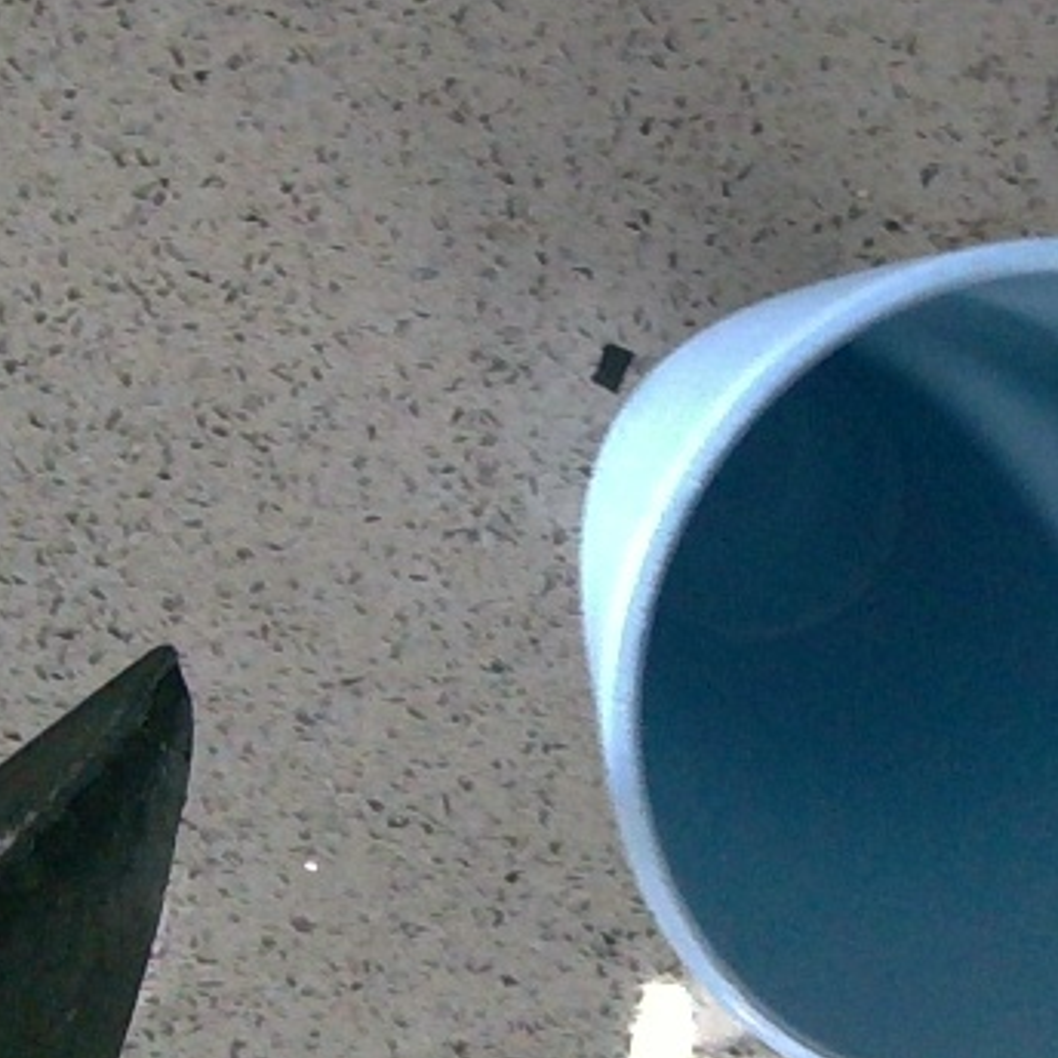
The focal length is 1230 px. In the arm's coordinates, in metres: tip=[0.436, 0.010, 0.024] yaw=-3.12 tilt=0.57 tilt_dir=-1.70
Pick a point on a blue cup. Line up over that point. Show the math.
Blue cup: at (942, 524)
Spot straight below the gripper: (562, 584)
Error right in the image ~ 0.060 m
Error up in the image ~ 0.012 m
Image right, in the arm's axes = (cos(yaw), sin(yaw)) = (cos(-3.12), sin(-3.12)) = (-1.000, -0.022)
Image up, in the arm's axes = (-sin(yaw), cos(yaw)) = (0.022, -1.000)
Move = error right * image right + error up * image up = 0.060 * (-1.000, -0.022) + 0.012 * (0.022, -1.000) = (-0.060, -0.013) m
New position = tip + move = (0.436, 0.010) + (-0.060, -0.013) = (0.376, -0.003) m
Length of the move = sqrt((-0.060)**2 + (-0.013)**2) = 0.061 m
Lined up before the move (within 0.02 m)? 0.061 >= 0.02, so no
